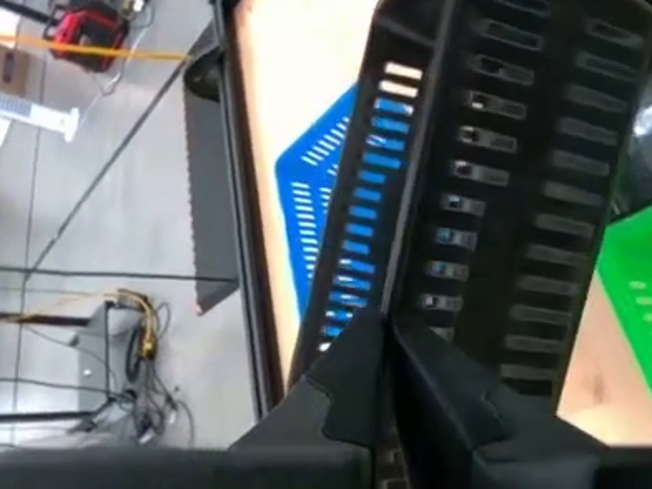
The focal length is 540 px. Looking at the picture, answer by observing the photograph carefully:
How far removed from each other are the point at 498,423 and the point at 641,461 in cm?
2.7

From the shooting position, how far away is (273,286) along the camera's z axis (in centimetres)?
47.9

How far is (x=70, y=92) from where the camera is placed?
479.0 cm

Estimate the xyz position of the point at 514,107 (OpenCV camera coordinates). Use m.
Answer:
(0.042, -0.030, 0.118)

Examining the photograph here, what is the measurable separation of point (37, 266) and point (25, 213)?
2.739 ft

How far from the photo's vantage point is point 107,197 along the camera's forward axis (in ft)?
11.592

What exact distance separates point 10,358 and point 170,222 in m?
2.385

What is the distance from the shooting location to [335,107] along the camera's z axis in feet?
1.174

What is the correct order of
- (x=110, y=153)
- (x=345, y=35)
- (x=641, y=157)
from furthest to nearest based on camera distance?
(x=110, y=153) > (x=345, y=35) > (x=641, y=157)

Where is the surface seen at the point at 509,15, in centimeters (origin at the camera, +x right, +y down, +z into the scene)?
(4.0, -5.0, 11.5)

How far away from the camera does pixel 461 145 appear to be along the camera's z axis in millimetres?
115

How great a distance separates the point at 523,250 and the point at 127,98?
3864 mm

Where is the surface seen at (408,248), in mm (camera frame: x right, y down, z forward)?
(17, 1, 114)

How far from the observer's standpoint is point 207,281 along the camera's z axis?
7.631 ft

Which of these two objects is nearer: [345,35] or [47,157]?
[345,35]

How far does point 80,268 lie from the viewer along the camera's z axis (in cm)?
366.9

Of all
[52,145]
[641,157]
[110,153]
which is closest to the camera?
[641,157]

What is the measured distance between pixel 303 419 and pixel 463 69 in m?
0.083

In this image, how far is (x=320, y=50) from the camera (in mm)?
491

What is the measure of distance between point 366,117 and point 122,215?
3.306 m

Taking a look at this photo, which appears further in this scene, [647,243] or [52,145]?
[52,145]

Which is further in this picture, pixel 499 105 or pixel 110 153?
pixel 110 153

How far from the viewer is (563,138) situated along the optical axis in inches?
4.80
